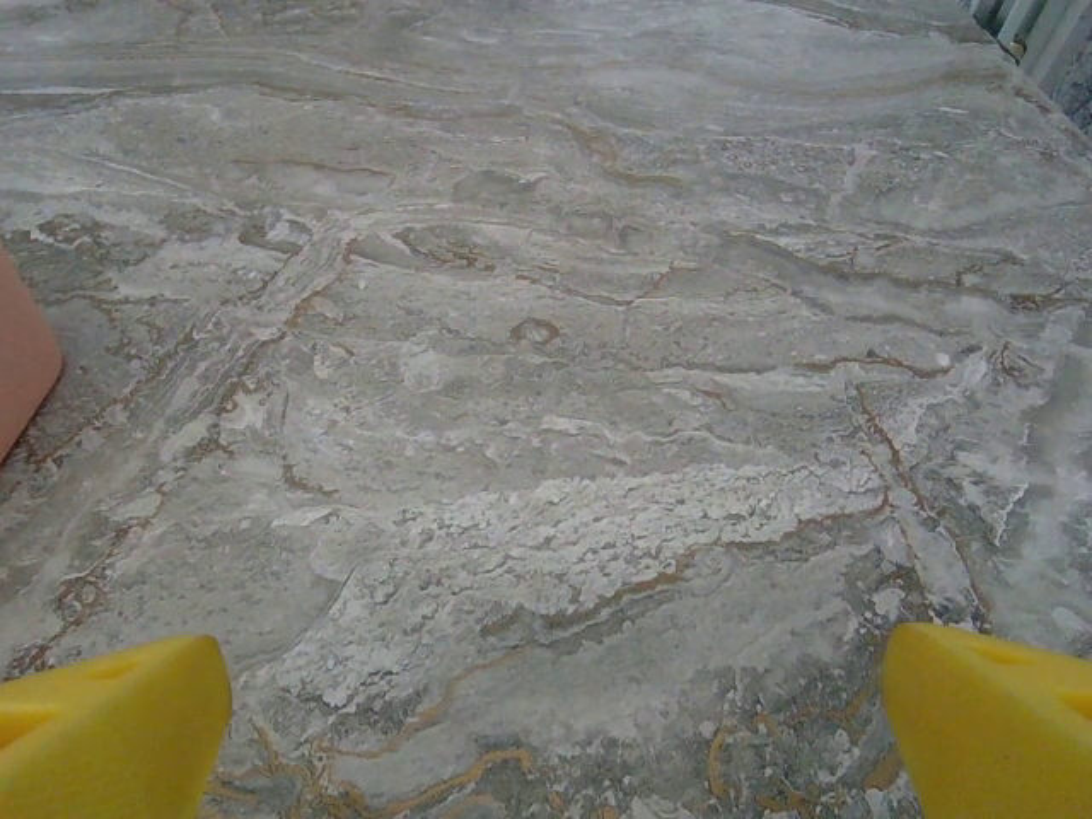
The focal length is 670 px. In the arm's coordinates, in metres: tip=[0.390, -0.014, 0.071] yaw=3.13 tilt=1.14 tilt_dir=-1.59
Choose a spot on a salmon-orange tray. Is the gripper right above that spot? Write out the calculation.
Salmon-orange tray: pixel (17, 350)
Spot straight below the gripper: (554, 756)
Gap right in the picture ~ -0.140 m
Gap up in the picture ~ 0.093 m
Picture right, in the arm's axes = (cos(yaw), sin(yaw)) = (cos(3.13), sin(3.13)) = (-1.000, 0.012)
Picture up, in the arm's axes = (-sin(yaw), cos(yaw)) = (-0.012, -1.000)
Move = gap right * picture right + gap up * picture up = -0.140 * (-1.000, 0.012) + 0.093 * (-0.012, -1.000) = (0.139, -0.095) m
New position = tip + move = (0.390, -0.014) + (0.139, -0.095) = (0.529, -0.109) m
Distance to move = sqrt(0.139**2 + (-0.095)**2) = 0.168 m
Lined up (within 0.02 m)? 0.168 >= 0.02, so no
